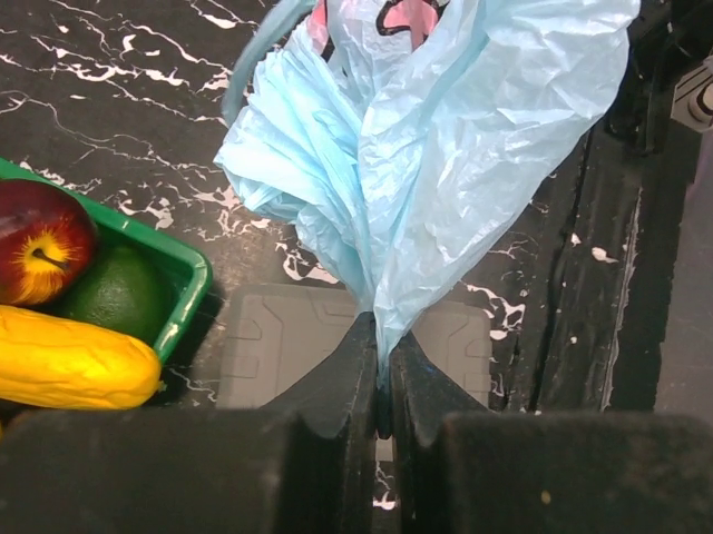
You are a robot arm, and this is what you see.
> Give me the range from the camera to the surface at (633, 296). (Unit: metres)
0.452 m
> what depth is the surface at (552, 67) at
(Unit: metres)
0.113 m
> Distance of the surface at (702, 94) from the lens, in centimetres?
51.3 cm
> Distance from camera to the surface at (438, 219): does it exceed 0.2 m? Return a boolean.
false
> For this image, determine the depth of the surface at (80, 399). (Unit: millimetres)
269 mm
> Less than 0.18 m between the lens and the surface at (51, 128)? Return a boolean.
false
